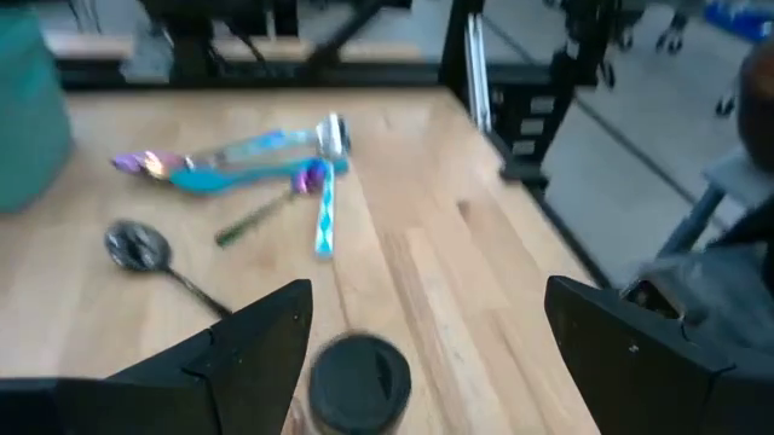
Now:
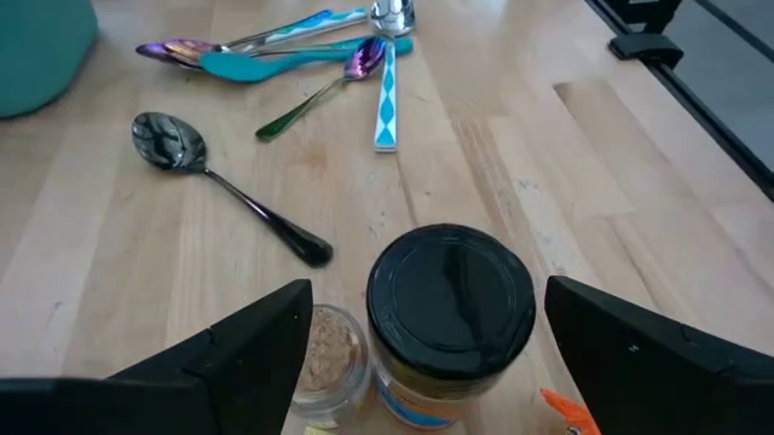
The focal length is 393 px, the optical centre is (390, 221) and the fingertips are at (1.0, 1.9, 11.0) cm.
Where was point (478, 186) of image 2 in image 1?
[396, 286]
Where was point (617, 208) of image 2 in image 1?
[498, 303]
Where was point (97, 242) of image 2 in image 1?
[66, 336]
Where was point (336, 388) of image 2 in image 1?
out of view
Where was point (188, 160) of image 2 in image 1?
[156, 263]
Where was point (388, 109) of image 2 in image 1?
[327, 221]
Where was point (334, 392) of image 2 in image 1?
out of view
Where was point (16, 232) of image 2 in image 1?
out of view
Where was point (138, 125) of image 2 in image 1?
[115, 235]
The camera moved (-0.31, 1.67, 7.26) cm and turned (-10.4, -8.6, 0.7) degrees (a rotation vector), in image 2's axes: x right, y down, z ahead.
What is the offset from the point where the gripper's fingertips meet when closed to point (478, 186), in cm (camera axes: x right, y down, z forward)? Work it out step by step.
Same point in image 1: (396, 286)
Lens distortion: small
With the camera's turn undone = (396, 286) rotated by (10.4, 8.6, -0.7) degrees = (456, 214)
Disparity in y = 214 - 186 = 28 px
Pixels from centre = 214 - 221 = -7 px
Depth = (focal length × move down - pixels from centre × move ahead) / disparity = (393 × 1.67 - (-7) × 7.26) / 28 = (656.31 - (-50.82)) / 28 = 707.13 / 28 = 25.3 cm
Right of the camera = (x - centre x) × depth / focal length = (478 - 390) × 25.3 / 393 = 5.7 cm
Down from the camera = (y - centre y) × depth / focal length = (186 - 221) × 25.3 / 393 = -2.3 cm
From the fingertips = (right, down, depth) - fingertips = (5.7, -2.3, 25.3) - (1.0, 1.9, 11.0) = (4.7, -4.2, 14.3) cm
Would the fingertips close on that exact spot? no
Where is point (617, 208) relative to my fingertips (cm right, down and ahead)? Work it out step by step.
Same point in image 1: (498, 303)
Lens distortion: small
With the camera's turn undone = (498, 303) rotated by (10.4, 8.6, -0.7) degrees = (562, 231)
Disparity in x = 562 - 617 = -55 px
Pixels from centre = 562 - 390 = 172 px
Depth = (focal length × move right - pixels from centre × move ahead) / disparity = (393 × (-0.31) - 172 × 7.26) / (-55) = (-121.83 - 1248.72) / (-55) = -1370.55 / (-55) = 24.9 cm
Right of the camera = (x - centre x) × depth / focal length = (617 - 390) × 24.9 / 393 = 14.4 cm
Down from the camera = (y - centre y) × depth / focal length = (208 - 221) × 24.9 / 393 = -0.8 cm
From the fingertips = (right, down, depth) - fingertips = (14.4, -0.8, 24.9) - (1.0, 1.9, 11.0) = (13.4, -2.7, 13.9) cm
Would the fingertips close on that exact spot? no
